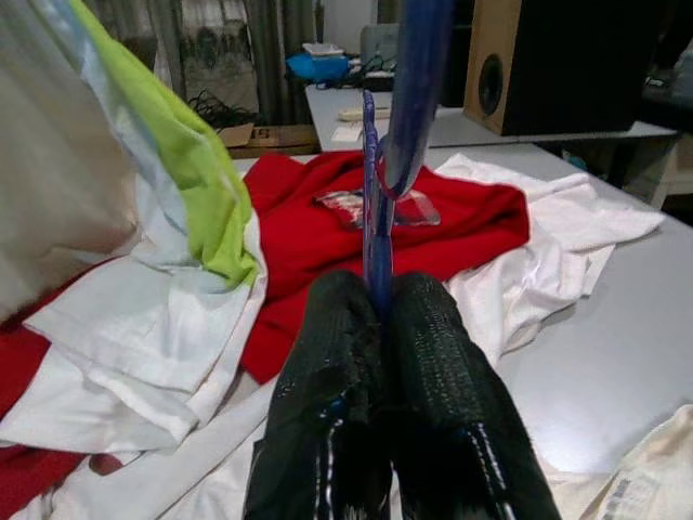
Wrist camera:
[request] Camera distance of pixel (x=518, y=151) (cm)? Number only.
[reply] 76.5
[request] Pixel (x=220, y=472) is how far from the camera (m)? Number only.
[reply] 0.222
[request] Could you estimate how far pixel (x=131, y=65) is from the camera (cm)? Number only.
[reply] 26.6
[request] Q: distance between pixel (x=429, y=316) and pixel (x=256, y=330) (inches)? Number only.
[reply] 8.3
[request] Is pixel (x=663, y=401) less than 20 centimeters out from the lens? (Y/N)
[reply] N.
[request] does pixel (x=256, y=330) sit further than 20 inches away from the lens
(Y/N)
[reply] N.
